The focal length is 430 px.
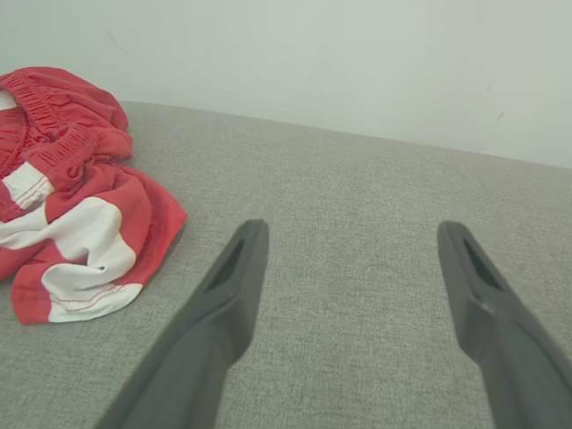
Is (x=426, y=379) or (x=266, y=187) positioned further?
(x=266, y=187)

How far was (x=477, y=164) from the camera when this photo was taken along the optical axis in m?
0.416

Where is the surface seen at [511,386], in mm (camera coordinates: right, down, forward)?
(38, 29, 66)

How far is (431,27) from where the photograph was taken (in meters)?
0.563

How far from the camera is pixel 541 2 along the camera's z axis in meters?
0.526

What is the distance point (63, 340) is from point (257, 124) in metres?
0.305

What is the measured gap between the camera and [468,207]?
32.9 centimetres

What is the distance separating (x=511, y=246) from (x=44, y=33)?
0.683 m

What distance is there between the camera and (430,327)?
0.744 feet

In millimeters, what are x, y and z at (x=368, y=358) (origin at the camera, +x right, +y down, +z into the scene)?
(43, 74, 212)

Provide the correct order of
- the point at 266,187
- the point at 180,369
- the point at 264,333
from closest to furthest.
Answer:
the point at 180,369, the point at 264,333, the point at 266,187

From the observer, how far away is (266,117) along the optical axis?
0.661 meters

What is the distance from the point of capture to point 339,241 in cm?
28.2

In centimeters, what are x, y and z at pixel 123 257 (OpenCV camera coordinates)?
(-8.7, 2.3, 23.9)

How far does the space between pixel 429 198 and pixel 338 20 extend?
35.3cm

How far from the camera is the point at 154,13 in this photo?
0.609 meters

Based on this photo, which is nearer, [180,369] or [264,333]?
[180,369]

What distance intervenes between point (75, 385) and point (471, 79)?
0.601 metres

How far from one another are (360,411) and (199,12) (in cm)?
57.3

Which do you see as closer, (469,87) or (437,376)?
(437,376)

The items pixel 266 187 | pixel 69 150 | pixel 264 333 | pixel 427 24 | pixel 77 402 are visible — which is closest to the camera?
pixel 77 402

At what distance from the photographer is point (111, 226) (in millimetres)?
236

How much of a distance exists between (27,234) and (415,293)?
0.720 ft
